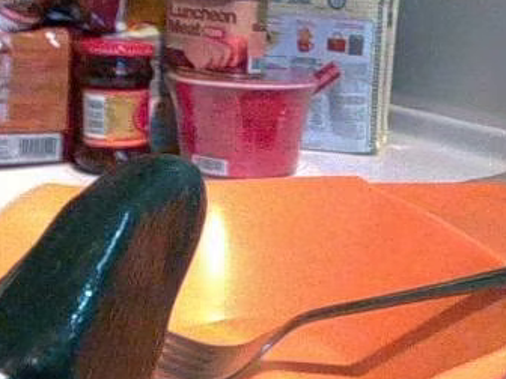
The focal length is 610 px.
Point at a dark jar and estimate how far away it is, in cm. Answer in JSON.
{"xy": [115, 71], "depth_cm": 48.2}
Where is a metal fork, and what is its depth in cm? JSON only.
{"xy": [188, 360], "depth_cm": 21.9}
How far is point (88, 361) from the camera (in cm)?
6.1
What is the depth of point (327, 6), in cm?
58.6
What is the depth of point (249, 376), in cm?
22.1
